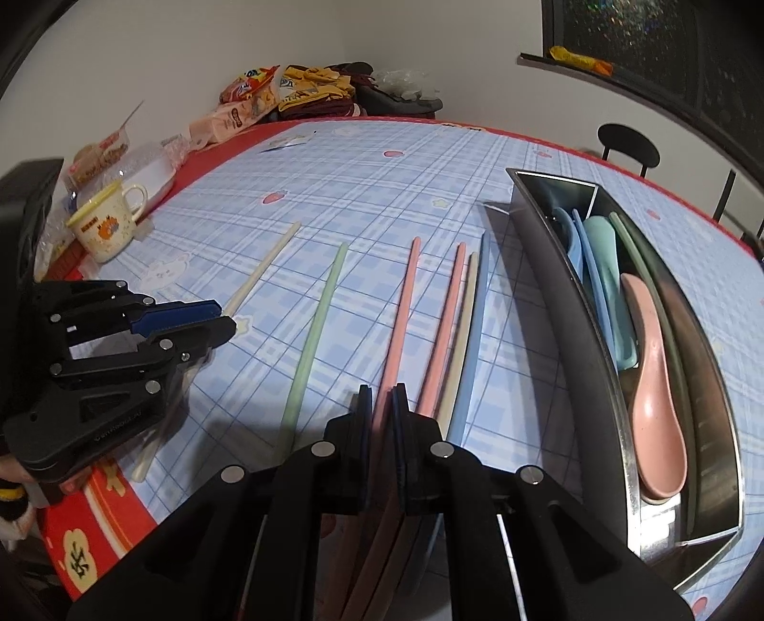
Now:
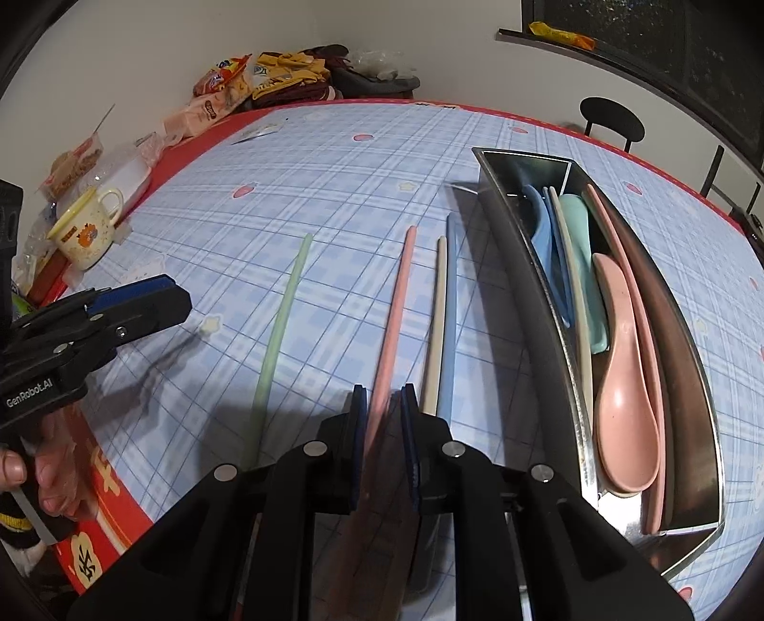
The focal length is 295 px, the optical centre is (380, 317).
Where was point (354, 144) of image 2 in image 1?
[385, 160]
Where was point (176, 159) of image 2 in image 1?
[201, 163]
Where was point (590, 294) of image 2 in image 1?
[619, 313]
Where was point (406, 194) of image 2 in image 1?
[440, 211]
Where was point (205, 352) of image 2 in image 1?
[232, 354]
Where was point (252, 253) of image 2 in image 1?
[284, 258]
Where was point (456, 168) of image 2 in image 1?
[487, 189]
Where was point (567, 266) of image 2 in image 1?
[598, 285]
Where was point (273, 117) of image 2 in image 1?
[300, 129]
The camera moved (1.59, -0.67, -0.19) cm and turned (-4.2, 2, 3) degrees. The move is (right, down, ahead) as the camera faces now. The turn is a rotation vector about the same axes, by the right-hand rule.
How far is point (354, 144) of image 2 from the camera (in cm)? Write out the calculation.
In image 1: (385, 160)
Lens distortion: too large to triangulate
Estimated depth ≈ 30.7 cm
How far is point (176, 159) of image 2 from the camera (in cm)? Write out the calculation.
In image 1: (201, 163)
Lens distortion: too large to triangulate
Estimated depth ≈ 42.7 cm
